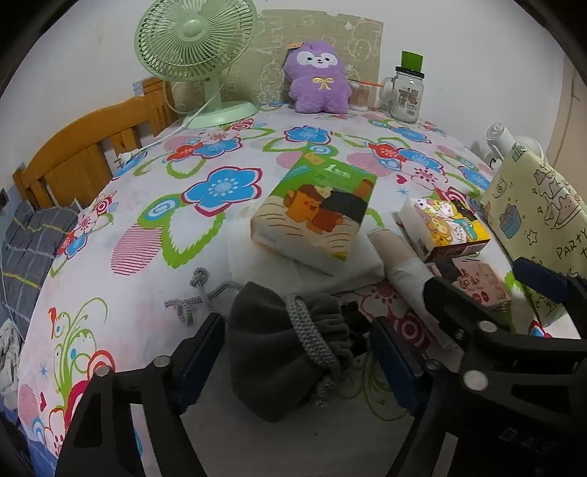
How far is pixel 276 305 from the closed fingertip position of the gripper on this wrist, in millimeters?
43

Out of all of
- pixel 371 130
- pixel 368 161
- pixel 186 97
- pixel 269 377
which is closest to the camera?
pixel 269 377

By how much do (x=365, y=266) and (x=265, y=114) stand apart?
0.431 metres

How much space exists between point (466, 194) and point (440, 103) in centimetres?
54.5

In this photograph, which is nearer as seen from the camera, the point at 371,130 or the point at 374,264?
the point at 374,264

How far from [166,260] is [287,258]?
97mm

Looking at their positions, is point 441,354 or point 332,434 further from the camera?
point 441,354

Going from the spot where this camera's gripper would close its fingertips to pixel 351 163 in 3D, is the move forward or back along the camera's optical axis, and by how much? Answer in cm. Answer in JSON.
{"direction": "forward", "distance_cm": 11.9}

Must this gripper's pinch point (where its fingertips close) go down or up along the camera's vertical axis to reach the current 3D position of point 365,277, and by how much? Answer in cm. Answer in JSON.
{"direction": "up", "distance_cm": 2.2}

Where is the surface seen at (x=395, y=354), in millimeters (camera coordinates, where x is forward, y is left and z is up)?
(77, -39, -38)

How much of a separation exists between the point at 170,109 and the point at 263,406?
2.177 ft

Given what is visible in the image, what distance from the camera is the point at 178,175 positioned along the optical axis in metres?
0.237

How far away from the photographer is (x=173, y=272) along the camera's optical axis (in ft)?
0.476

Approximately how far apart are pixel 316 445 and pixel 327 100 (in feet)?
1.726

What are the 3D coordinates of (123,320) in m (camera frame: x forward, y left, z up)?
(0.117, 0.118, -0.044)

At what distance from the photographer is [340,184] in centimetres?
12.5

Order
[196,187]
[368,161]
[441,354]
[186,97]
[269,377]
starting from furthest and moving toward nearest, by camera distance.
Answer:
1. [186,97]
2. [368,161]
3. [196,187]
4. [441,354]
5. [269,377]

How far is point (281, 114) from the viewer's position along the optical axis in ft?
1.336

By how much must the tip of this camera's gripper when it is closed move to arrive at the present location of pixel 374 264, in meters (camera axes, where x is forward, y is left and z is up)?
(0.001, -0.048, 0.030)

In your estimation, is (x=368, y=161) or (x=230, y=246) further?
(x=368, y=161)

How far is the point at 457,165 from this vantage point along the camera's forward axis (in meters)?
0.282

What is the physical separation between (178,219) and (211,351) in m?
0.138

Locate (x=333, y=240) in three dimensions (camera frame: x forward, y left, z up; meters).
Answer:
(0.108, -0.018, 0.008)

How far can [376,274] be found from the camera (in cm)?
13.4

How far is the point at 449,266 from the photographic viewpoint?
0.416ft

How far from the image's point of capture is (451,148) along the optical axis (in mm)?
343

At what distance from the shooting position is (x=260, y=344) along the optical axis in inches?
3.23
